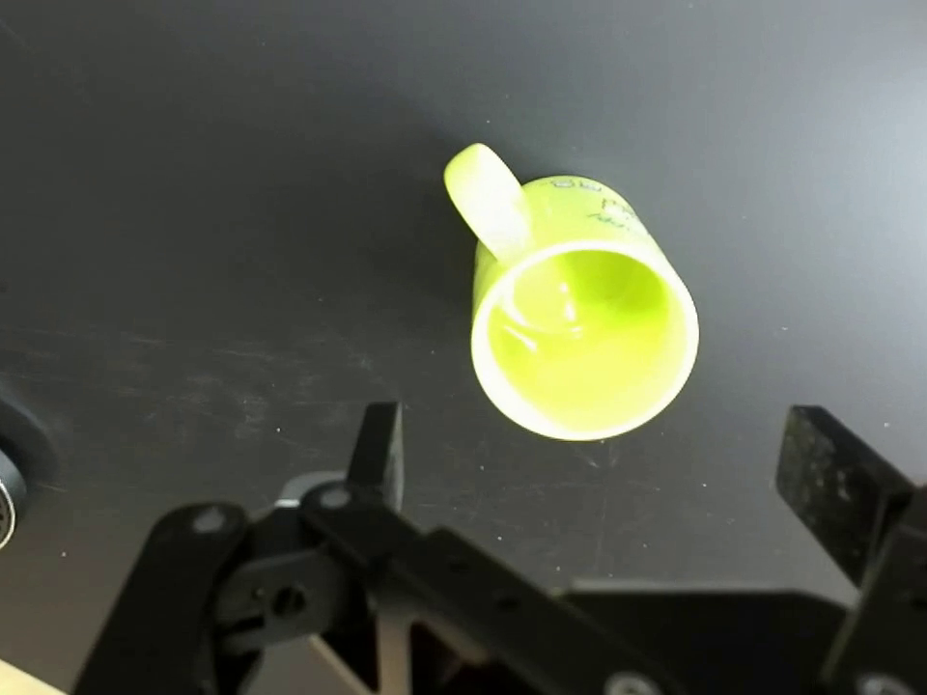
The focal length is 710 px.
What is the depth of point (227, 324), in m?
0.38
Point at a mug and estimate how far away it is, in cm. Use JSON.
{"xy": [586, 326], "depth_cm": 35.2}
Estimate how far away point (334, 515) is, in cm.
11.0
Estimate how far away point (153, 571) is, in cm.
9.6
